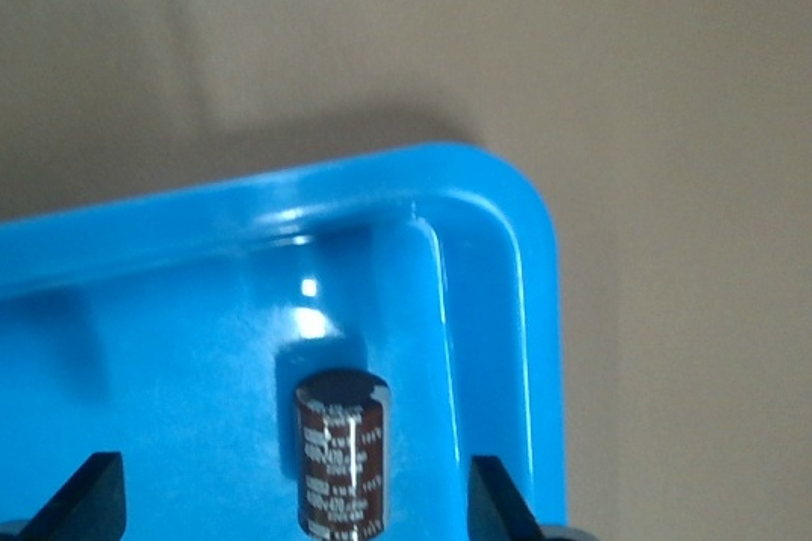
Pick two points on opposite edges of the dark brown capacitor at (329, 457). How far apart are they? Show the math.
Real size ≈ 2.6 cm
Edges: (298, 457), (386, 457)
Apparent size = 386 - 298 = 88 px
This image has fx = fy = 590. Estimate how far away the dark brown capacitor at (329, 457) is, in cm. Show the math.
Depth = focal length * real size / apparent size = 590 * 2.6 / 88 = 17.4 cm
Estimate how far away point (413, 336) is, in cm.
19.5
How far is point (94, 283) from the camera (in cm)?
16.8
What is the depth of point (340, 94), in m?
0.171
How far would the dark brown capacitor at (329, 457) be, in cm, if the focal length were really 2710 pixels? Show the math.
Depth = focal length * real size / apparent size = 2710 * 2.6 / 88 = 80.1 cm
